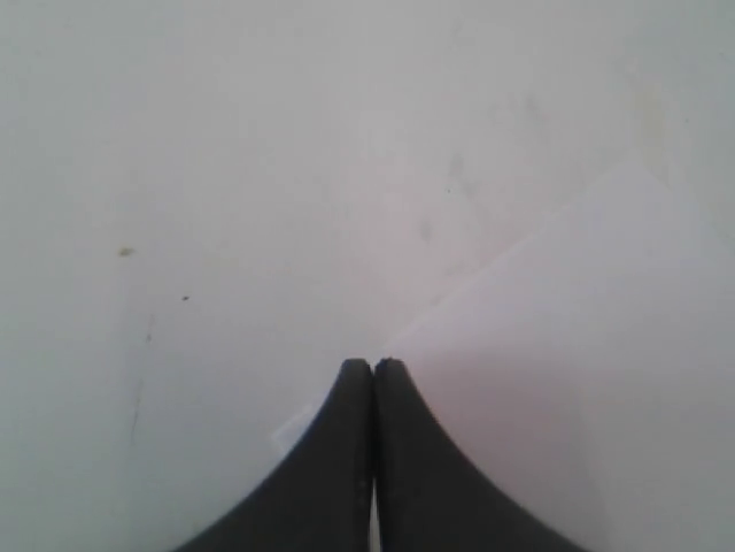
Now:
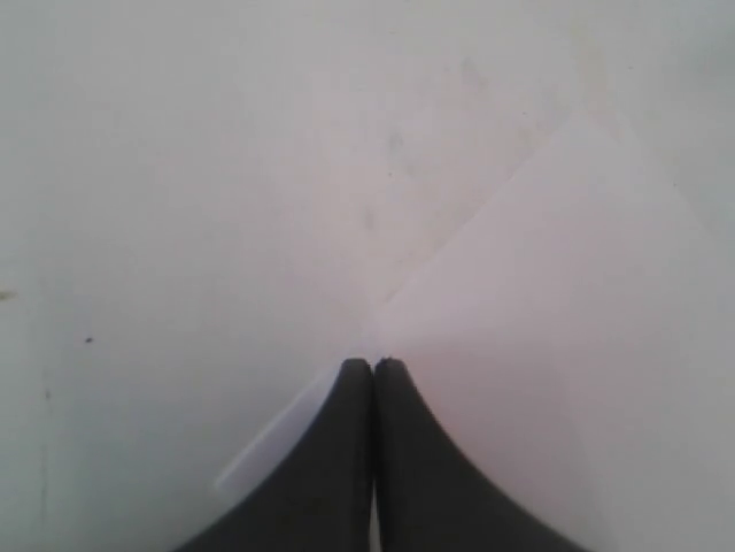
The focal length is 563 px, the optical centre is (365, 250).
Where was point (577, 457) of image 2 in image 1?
[595, 476]
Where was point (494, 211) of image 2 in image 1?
[540, 238]
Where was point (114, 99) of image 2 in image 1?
[224, 101]
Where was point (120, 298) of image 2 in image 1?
[212, 267]
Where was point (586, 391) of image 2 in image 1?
[611, 417]
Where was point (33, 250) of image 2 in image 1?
[149, 217]
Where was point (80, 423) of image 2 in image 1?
[171, 365]
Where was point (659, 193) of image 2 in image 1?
[702, 245]
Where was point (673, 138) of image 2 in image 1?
[721, 194]
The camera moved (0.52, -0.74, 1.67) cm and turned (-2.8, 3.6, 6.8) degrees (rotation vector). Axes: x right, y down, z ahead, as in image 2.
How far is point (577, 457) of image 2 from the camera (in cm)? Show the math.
Same point in image 1: (595, 476)
Lens distortion: small
With the camera's turn undone = (595, 476) rotated by (2.8, -3.6, -6.8) degrees = (574, 414)
Parallax in y = 414 - 457 = -43 px
Pixels from centre = 414 - 250 = 164 px
Depth = (focal length * move down - pixels from centre * move ahead) / parallax = (563 * (-0.74) - 164 * 1.67) / (-43) = (-416.62 - 273.88) / (-43) = -690.5 / (-43) = 16.1 cm
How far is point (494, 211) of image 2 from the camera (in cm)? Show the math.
Same point in image 1: (540, 238)
Lens distortion: small
With the camera's turn undone = (540, 238) rotated by (2.8, -3.6, -6.8) degrees = (498, 193)
Parallax in y = 193 - 211 = -18 px
Pixels from centre = 193 - 250 = -57 px
Depth = (focal length * move down - pixels from centre * move ahead) / parallax = (563 * (-0.74) - (-57) * 1.67) / (-18) = (-416.62 - (-95.19)) / (-18) = -321.43 / (-18) = 17.9 cm
